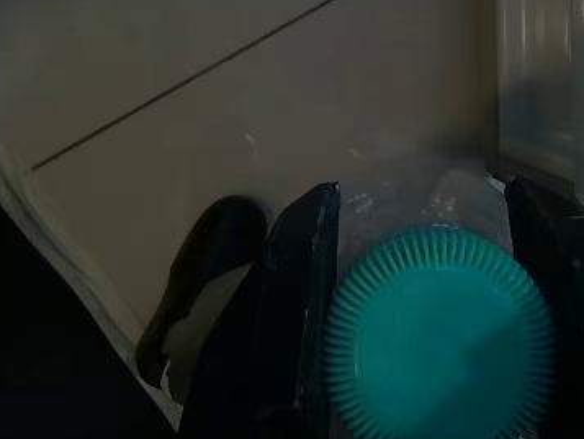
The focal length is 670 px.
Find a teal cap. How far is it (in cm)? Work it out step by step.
Location: (439, 354)
Opposite edges: (327, 348), (552, 348)
Apparent span = 552 - 327 = 225 px
Real span ≈ 2.7 cm
Distance from the camera = focal length · real span / apparent span = 670 · 2.7 / 225 = 8.0 cm
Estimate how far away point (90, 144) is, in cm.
63.0
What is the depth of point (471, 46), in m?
0.713
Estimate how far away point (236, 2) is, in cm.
64.2
